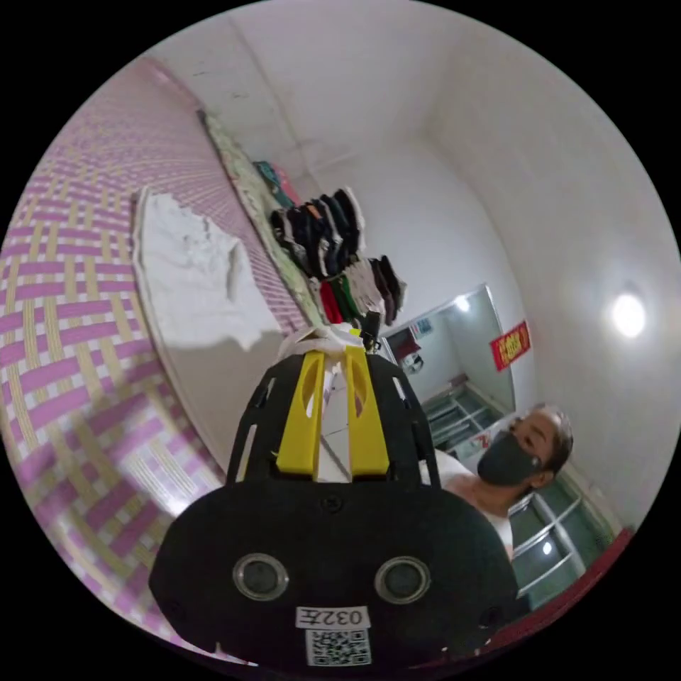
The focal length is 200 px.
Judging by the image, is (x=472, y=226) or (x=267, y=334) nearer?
(x=267, y=334)

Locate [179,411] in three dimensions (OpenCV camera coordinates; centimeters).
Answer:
(-16.6, 6.5, 15.8)

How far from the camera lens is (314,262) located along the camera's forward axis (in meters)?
0.998

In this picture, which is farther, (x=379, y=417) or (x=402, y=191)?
(x=402, y=191)

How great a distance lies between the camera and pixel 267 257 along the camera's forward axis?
726mm

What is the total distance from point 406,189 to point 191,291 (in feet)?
7.798

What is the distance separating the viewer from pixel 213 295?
30.5 cm

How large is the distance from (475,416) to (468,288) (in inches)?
108.98

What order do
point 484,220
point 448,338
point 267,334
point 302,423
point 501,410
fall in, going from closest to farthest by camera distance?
point 302,423, point 267,334, point 484,220, point 501,410, point 448,338

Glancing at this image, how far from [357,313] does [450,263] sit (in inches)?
66.73

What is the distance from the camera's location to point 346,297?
86.3 centimetres

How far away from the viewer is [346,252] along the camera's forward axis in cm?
109.9

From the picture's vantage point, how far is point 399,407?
8.2 cm

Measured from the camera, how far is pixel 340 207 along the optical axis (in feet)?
2.858

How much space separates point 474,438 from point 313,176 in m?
3.919

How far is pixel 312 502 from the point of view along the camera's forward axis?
1.79 inches

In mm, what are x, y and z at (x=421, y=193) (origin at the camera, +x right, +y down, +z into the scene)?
(878, -1688, 1693)

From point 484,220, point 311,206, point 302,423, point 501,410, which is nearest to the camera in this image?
point 302,423

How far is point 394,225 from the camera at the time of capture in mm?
1820

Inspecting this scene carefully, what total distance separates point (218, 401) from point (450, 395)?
5.005 meters

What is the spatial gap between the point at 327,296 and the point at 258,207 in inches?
22.38

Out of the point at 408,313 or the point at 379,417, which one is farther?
the point at 408,313

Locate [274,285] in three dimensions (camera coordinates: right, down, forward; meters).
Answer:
(-0.232, -0.213, 0.645)
